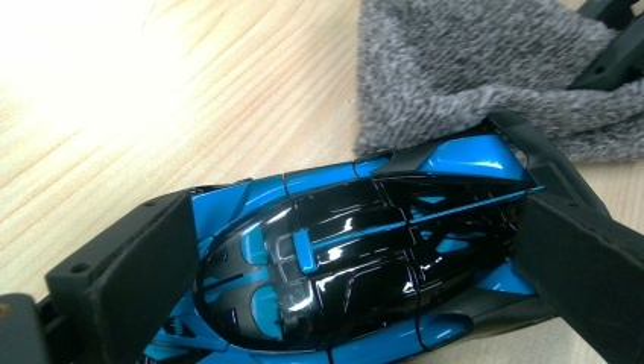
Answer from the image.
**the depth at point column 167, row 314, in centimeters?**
7cm

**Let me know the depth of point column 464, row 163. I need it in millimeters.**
109mm

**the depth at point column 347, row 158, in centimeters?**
14cm

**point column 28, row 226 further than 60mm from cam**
yes

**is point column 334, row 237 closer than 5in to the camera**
yes

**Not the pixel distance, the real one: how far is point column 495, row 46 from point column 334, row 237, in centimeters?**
10cm

